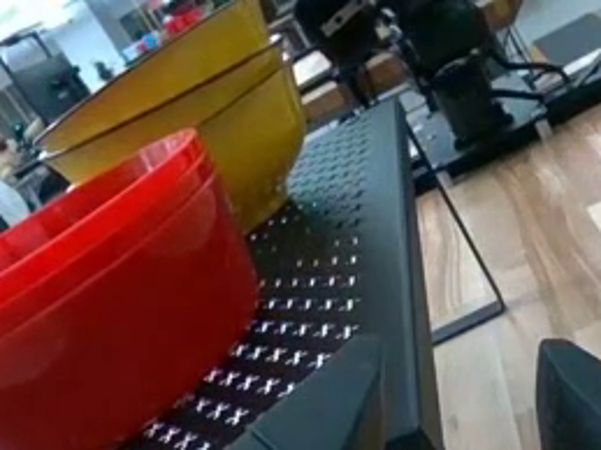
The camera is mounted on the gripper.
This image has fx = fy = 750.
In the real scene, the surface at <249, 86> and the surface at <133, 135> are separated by 0.05 m, point to point.
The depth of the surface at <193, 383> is 0.21 m.
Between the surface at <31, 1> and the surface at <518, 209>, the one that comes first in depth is the surface at <518, 209>.
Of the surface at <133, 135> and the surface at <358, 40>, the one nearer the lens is the surface at <133, 135>.
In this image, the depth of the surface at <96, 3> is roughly 4.65 m.
